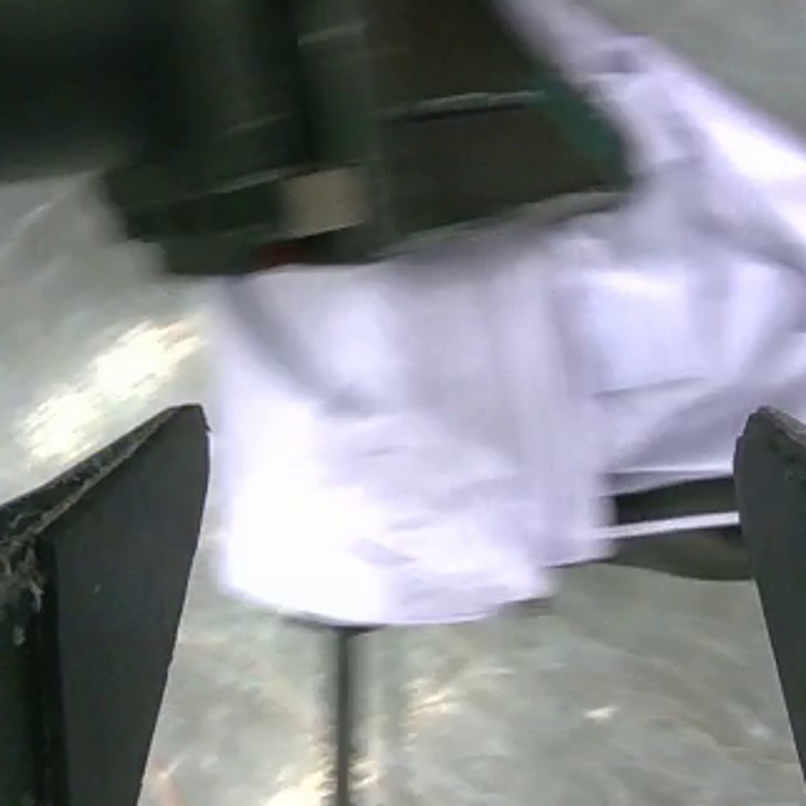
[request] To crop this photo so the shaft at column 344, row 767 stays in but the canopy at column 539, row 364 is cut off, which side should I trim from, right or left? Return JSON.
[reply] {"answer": "right"}
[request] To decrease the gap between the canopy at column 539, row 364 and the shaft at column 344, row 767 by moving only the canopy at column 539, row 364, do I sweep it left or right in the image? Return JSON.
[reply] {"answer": "left"}
